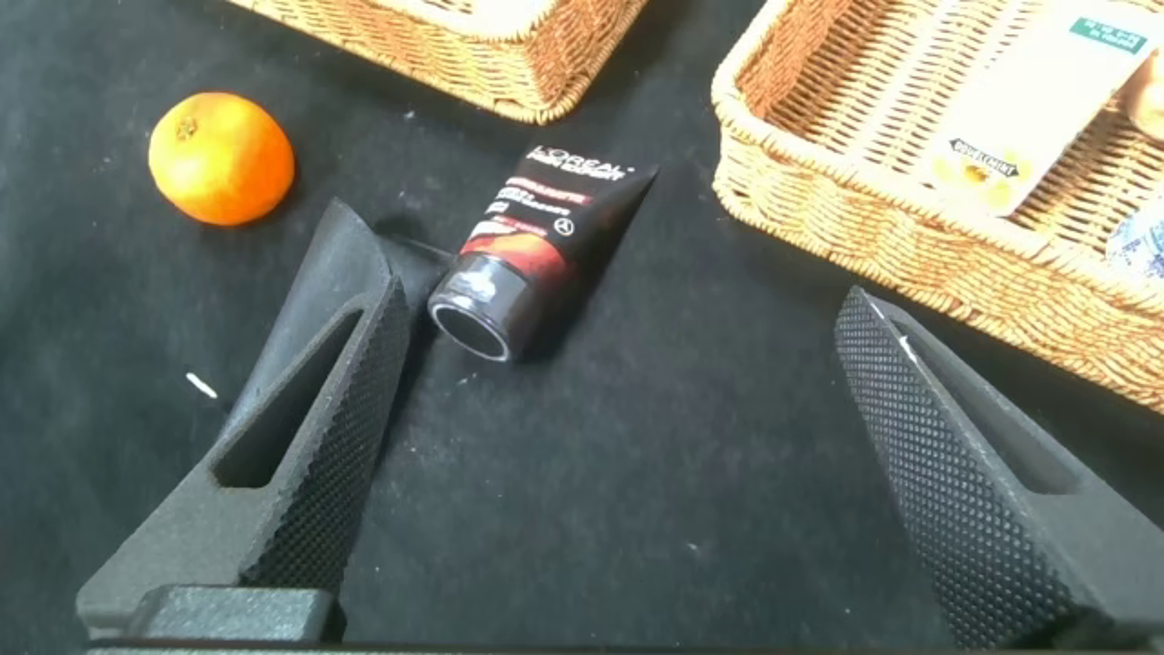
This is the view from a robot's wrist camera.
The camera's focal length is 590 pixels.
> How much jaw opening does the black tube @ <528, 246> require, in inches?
2.5 inches
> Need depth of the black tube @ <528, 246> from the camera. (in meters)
0.270 meters
